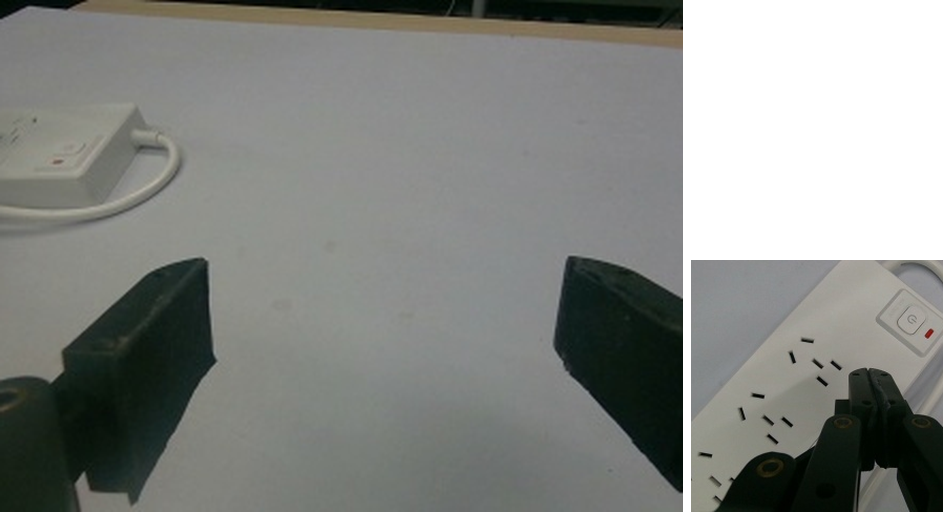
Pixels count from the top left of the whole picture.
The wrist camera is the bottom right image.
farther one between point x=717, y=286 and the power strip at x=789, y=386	point x=717, y=286
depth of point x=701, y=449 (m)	0.140
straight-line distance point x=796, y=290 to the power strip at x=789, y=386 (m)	0.078
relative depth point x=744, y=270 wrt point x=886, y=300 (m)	0.040
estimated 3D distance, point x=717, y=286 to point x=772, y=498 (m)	0.170
